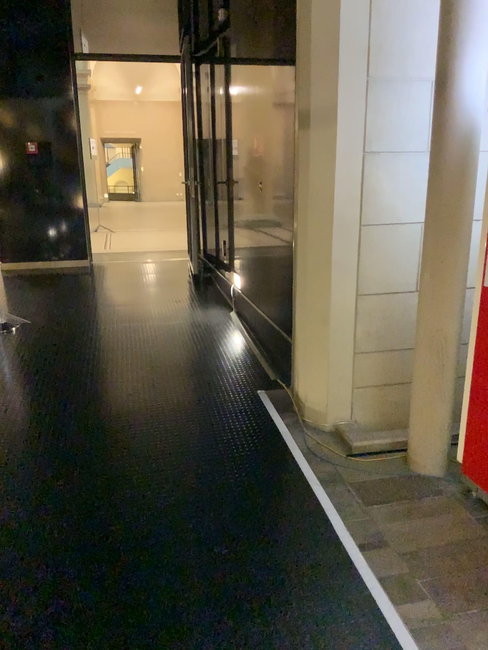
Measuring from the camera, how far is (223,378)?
12.2ft

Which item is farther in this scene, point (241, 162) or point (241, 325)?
point (241, 325)

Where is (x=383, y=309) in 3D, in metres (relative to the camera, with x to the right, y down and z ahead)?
(0.84, -0.05, 3.23)

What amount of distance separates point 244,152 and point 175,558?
9.85 feet

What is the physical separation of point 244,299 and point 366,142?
214 cm

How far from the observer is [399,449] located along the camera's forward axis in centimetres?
308

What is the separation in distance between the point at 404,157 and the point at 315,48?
760 mm

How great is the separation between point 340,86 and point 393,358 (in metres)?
1.60

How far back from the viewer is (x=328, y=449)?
3131 mm

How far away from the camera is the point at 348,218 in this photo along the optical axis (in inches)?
119

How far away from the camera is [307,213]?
3066mm

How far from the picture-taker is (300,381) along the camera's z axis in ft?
11.2

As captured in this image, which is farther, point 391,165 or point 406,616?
point 391,165

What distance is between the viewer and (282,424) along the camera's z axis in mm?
3152

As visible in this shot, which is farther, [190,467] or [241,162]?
[241,162]

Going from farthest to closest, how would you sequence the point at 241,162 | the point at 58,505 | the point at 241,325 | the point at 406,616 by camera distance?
the point at 241,325 > the point at 241,162 > the point at 58,505 > the point at 406,616

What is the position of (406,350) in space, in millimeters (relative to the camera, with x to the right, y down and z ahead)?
(1012, 201, 3336)

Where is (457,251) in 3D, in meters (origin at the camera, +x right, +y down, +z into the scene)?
(0.99, -0.31, 2.48)

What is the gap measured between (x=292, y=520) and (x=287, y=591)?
0.39 m

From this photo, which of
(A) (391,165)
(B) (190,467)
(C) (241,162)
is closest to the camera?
(B) (190,467)

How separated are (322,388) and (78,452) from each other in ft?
4.72

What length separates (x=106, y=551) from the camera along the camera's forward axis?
2.17 metres

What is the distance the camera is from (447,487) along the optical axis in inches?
108
